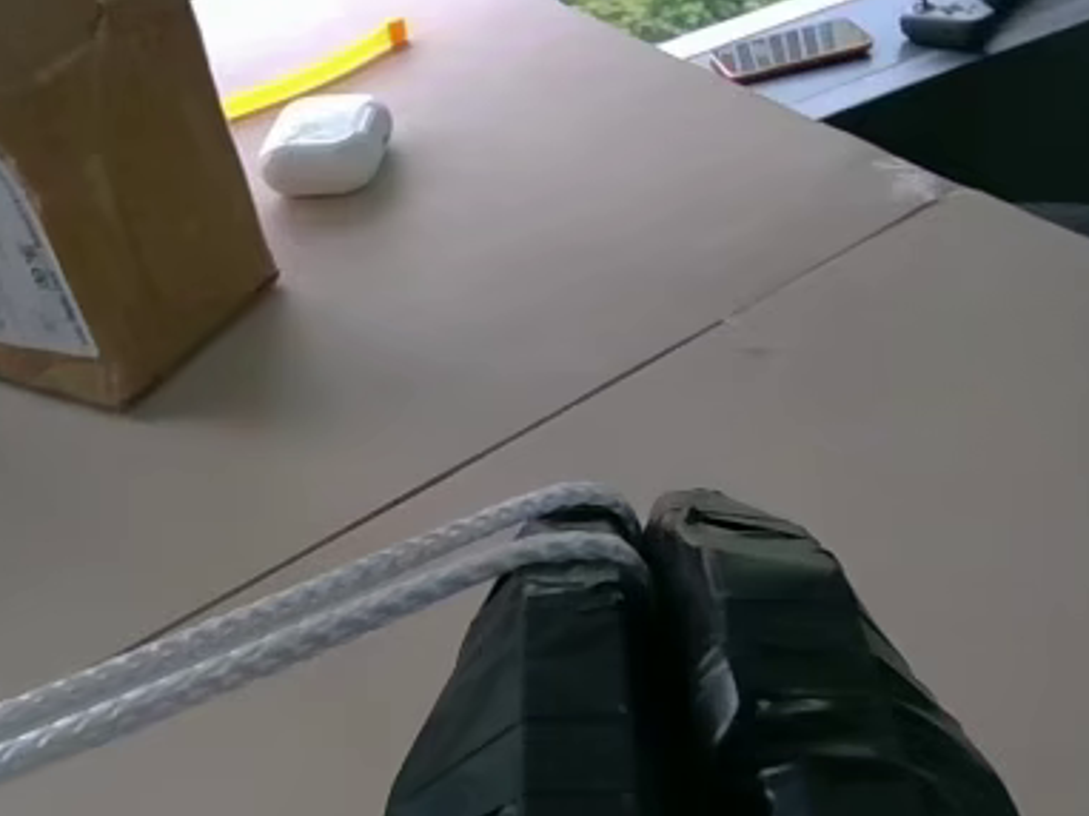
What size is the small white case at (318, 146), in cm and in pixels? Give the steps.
True span ≈ 4.9 cm
Opposite edges: (260, 146), (389, 146)
Span in the image = 389 − 260 = 129 px
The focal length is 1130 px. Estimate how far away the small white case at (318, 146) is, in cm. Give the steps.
Depth = focal length × true span ÷ span in the image = 1130 × 4.9 ÷ 129 = 42.9 cm
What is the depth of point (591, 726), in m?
0.064
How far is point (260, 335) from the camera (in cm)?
36.2
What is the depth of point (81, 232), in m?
0.322
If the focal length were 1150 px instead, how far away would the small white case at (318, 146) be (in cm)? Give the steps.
Depth = focal length × true span ÷ span in the image = 1150 × 4.9 ÷ 129 = 43.7 cm
